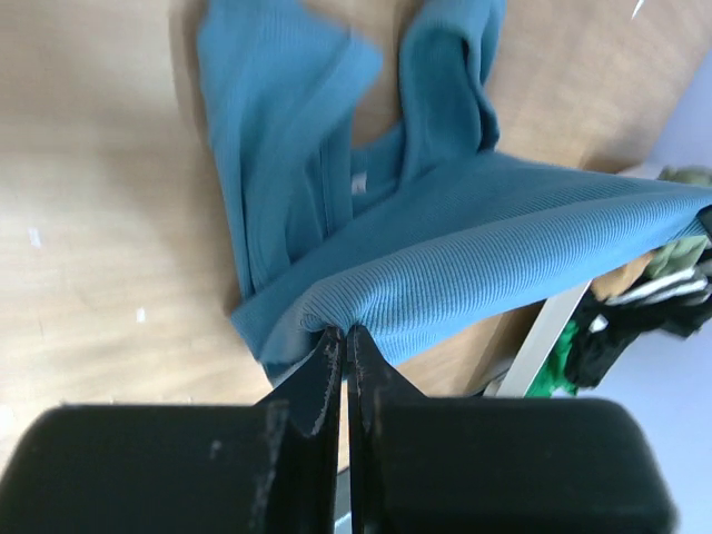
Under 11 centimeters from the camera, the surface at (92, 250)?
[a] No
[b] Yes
a

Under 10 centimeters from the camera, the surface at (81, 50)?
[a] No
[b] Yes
a

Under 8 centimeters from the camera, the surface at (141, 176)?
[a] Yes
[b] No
b

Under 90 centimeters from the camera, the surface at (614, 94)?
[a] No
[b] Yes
b

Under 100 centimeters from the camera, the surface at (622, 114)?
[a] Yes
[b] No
a

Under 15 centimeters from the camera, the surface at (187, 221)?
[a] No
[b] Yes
a

